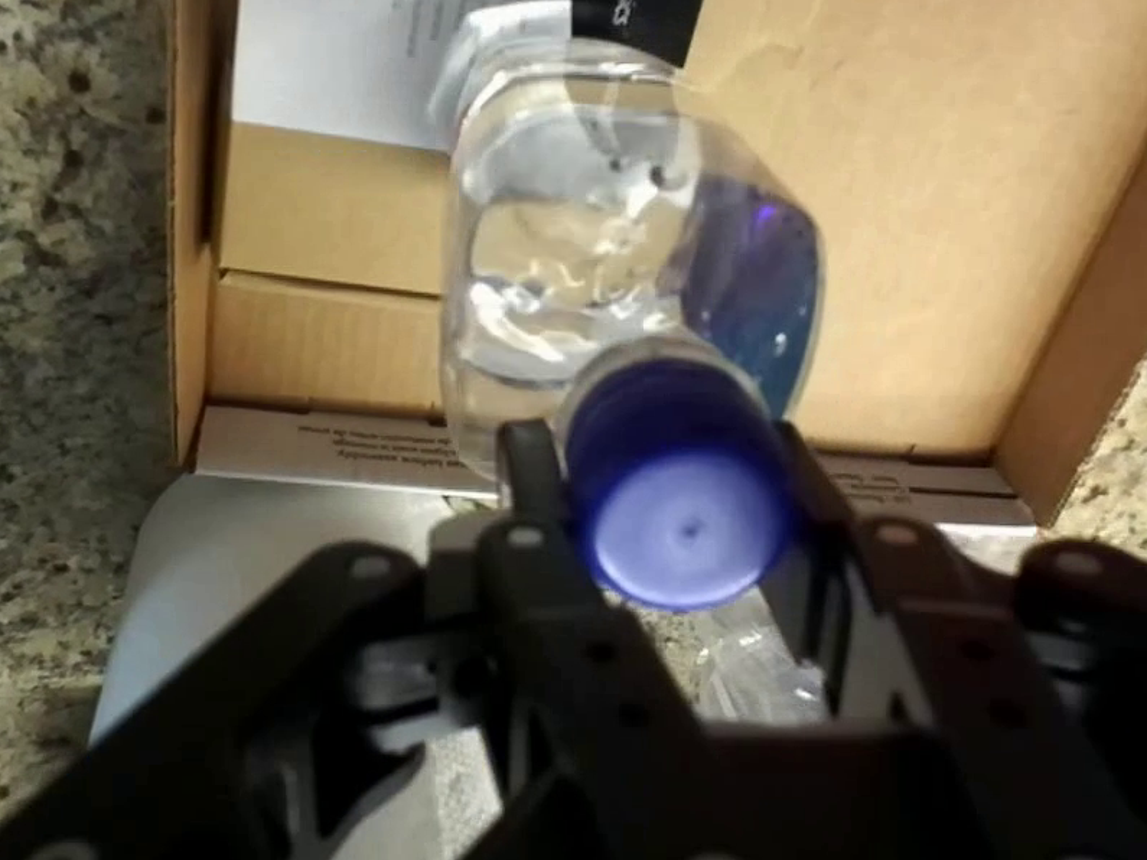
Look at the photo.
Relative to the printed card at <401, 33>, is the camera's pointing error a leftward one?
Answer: no
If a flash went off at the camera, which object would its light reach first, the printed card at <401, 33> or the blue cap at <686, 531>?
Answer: the blue cap
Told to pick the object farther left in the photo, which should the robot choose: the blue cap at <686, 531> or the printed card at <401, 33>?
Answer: the printed card
